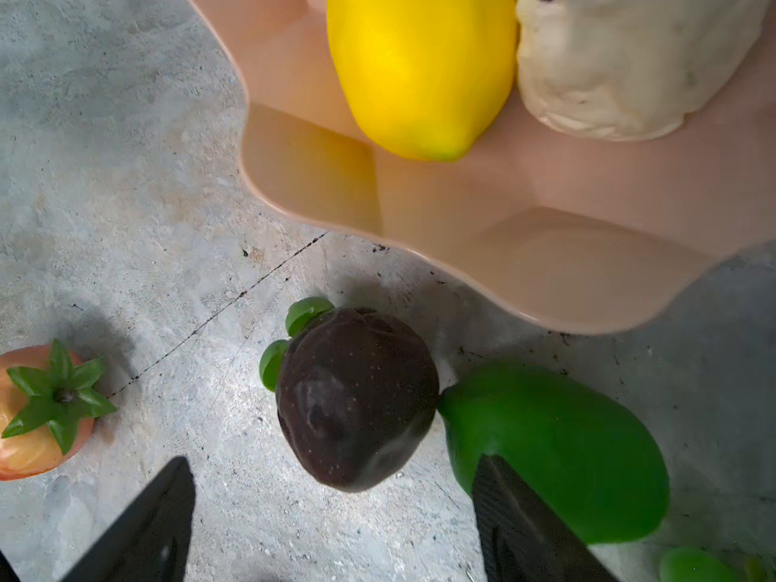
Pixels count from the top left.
Question: my fingertips and the green fruit at <557, 454>, less than 0.1 m apart? Write 1 for yes and 0 for no.
Answer: 1

